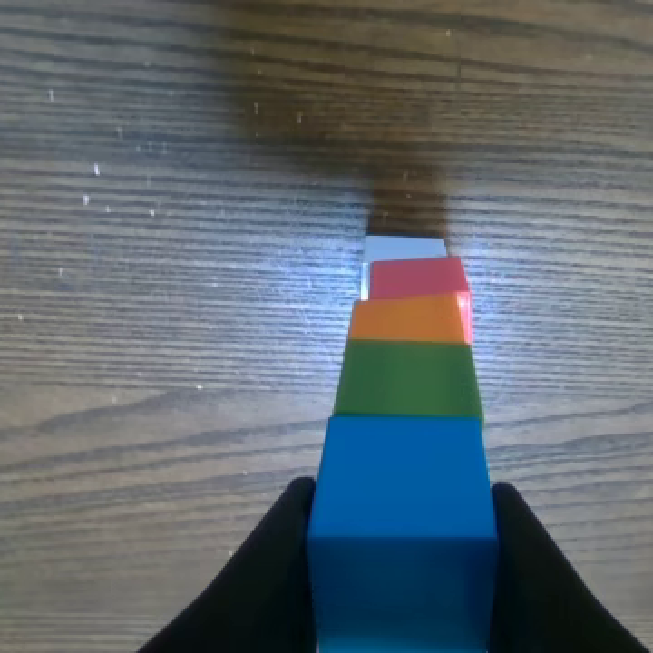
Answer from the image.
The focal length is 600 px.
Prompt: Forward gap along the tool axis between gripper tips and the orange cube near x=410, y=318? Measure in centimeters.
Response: 4.3 cm.

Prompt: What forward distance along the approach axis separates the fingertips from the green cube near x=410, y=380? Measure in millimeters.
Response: 18 mm.

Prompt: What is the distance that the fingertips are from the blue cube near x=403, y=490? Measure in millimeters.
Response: 18 mm.

